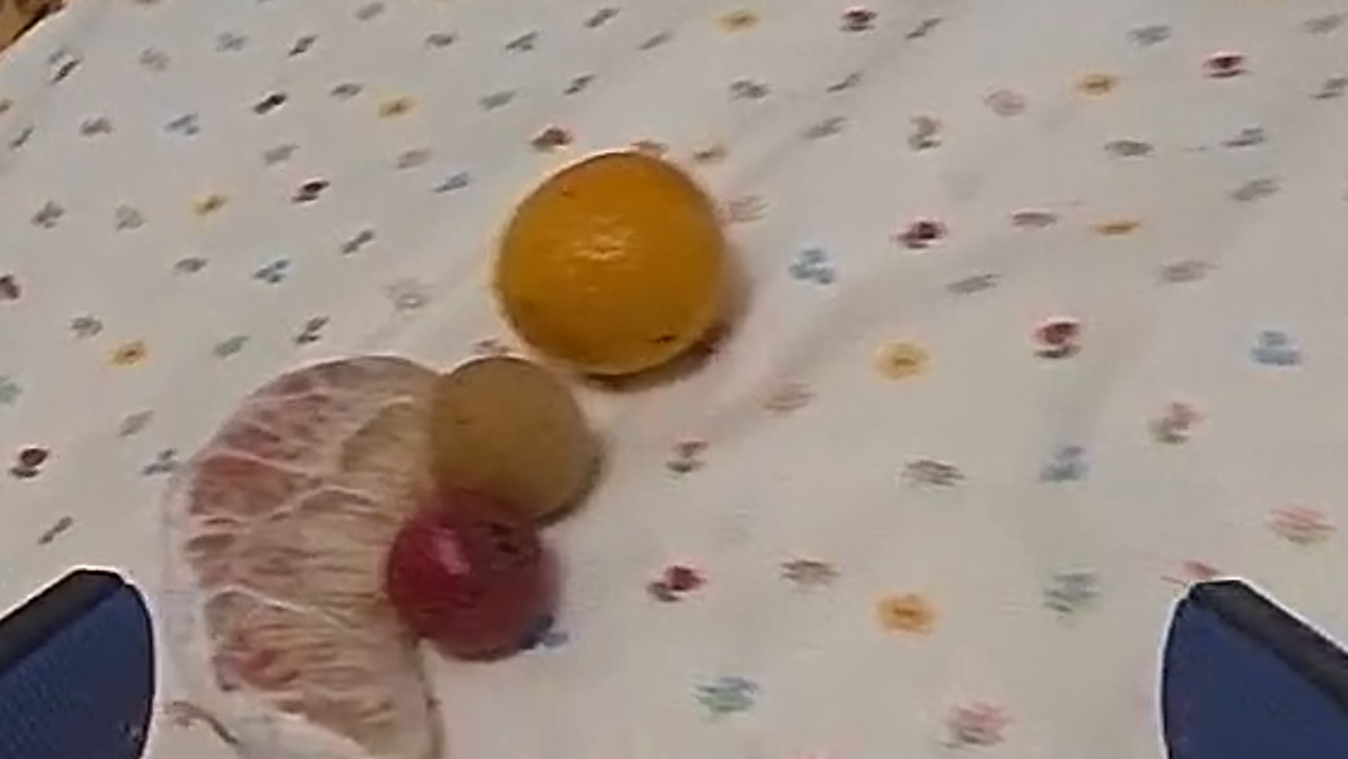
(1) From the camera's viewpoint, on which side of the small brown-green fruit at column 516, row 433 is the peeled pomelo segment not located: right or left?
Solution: right
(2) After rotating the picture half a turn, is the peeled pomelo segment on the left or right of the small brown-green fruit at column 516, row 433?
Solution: right
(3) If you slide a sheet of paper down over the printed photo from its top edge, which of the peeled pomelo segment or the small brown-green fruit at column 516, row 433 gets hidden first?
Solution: the small brown-green fruit
